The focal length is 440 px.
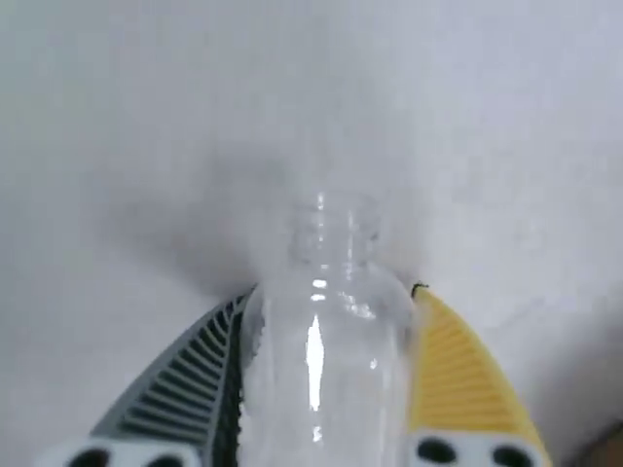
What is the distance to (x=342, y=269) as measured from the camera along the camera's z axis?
0.11 metres

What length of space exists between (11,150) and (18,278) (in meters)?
0.03

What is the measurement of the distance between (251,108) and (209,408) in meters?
0.07

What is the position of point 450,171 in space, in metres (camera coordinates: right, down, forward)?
(0.036, -0.017, 0.115)

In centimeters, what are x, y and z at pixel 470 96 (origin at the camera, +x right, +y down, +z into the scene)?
(3.9, -3.4, 10.9)

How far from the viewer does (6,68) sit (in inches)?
3.86

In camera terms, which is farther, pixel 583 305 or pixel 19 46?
pixel 583 305

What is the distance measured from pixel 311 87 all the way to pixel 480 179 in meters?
0.05

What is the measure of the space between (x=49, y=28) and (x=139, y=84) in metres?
0.02

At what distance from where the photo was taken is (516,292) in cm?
12.7

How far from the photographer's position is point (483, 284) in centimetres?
12.6

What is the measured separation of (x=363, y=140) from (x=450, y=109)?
0.90 inches

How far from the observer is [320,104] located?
0.11 metres

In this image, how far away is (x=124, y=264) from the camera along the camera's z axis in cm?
11.4

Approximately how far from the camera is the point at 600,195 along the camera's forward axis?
12.0 centimetres

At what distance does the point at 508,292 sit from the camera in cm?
12.7

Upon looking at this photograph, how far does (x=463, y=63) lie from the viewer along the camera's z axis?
107mm

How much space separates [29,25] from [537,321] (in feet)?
0.50

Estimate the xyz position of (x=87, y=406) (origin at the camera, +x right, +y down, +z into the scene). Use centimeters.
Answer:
(-6.4, 4.9, 12.5)
